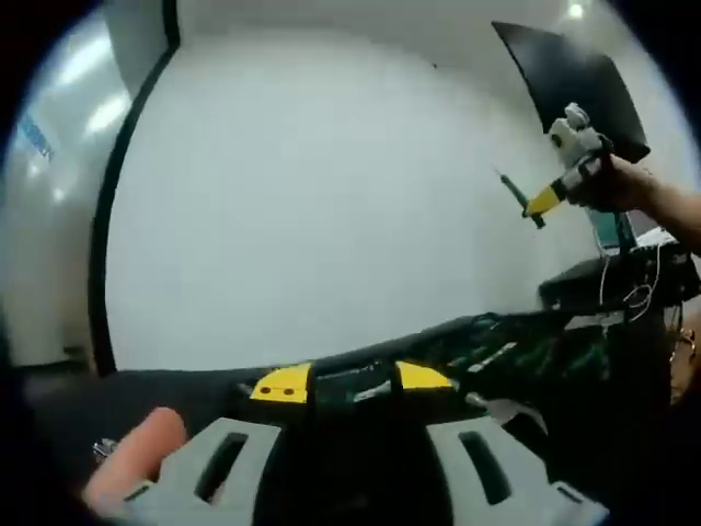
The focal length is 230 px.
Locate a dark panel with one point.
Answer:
(571,77)

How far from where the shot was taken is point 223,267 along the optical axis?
548mm

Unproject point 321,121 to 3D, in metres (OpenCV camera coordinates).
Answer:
(-0.122, -0.511, 0.721)

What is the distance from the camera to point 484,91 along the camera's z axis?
1223mm

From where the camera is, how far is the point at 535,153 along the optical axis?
1335mm

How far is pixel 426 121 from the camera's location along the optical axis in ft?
2.983

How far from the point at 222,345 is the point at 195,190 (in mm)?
449

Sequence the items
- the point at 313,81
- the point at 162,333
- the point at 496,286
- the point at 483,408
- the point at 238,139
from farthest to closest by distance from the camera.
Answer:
the point at 496,286 → the point at 313,81 → the point at 238,139 → the point at 162,333 → the point at 483,408

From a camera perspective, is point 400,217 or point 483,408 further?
point 400,217

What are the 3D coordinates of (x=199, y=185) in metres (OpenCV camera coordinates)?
(-0.459, -0.229, 0.549)

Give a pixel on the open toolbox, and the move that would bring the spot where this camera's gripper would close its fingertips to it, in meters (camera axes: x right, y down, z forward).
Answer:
(515, 351), offset (0.223, 0.071, 0.124)

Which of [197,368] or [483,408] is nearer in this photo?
[483,408]

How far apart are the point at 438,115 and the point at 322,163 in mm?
728

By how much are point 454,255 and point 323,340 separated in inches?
22.01

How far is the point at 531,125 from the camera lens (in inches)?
54.12

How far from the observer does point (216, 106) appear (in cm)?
58.8

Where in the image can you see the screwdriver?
[509, 186]

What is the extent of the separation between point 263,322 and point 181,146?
63.6 cm

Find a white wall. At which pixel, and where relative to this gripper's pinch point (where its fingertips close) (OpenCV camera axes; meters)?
(330,186), offset (-0.075, -0.286, 0.568)

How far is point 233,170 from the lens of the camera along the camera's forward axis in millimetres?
592

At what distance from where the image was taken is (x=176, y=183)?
1.711 ft
